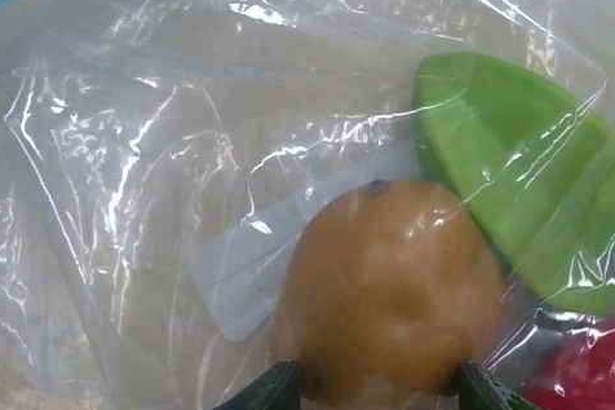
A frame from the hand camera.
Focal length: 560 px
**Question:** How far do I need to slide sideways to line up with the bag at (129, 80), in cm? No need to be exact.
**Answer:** left: 8

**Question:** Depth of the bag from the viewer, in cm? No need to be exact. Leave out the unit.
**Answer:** 19

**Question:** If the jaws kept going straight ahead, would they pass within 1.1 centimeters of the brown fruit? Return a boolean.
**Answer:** False

